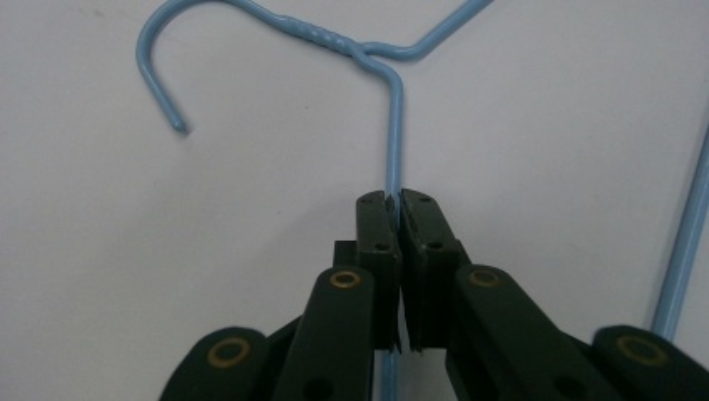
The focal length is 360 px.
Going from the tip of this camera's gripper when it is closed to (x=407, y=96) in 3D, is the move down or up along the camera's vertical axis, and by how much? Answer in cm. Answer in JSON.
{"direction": "up", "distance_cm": 4.2}

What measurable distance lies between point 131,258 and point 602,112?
15.7 cm

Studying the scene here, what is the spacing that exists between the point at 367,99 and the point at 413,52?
0.078 feet

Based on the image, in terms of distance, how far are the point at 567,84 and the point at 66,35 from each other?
0.188 metres

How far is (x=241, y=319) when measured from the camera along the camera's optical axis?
106 millimetres

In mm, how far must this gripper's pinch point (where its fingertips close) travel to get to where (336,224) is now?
16

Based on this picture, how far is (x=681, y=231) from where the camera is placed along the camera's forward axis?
0.103m

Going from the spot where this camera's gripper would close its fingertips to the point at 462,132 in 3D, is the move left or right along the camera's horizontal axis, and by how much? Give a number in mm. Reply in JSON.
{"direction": "right", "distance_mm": 25}

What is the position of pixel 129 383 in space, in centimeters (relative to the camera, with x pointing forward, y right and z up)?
(10.3, -6.4, -5.3)

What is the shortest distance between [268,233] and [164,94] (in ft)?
0.216

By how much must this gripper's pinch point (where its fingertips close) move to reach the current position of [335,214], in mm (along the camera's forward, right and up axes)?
(0, -16, 2)

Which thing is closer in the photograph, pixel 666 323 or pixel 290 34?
pixel 666 323

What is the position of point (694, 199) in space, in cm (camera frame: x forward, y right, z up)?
(10.5, 10.0, 0.0)

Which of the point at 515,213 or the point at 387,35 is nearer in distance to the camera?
the point at 515,213

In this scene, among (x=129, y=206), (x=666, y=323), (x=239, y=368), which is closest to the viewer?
(x=239, y=368)

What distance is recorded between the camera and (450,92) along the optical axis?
122mm

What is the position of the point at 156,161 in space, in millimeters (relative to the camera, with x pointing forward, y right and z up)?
(123, -67, 13)

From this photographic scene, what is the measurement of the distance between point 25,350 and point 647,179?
19.4 centimetres

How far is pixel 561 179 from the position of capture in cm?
11.0

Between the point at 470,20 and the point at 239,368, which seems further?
the point at 470,20

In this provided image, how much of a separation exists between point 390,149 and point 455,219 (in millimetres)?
30

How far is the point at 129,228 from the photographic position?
0.382ft

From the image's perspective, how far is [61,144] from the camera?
0.128 meters

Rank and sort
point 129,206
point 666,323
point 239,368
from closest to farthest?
point 239,368 → point 666,323 → point 129,206

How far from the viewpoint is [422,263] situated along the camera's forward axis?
7.0cm

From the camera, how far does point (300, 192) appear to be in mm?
115

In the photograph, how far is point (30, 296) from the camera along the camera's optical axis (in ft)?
0.369
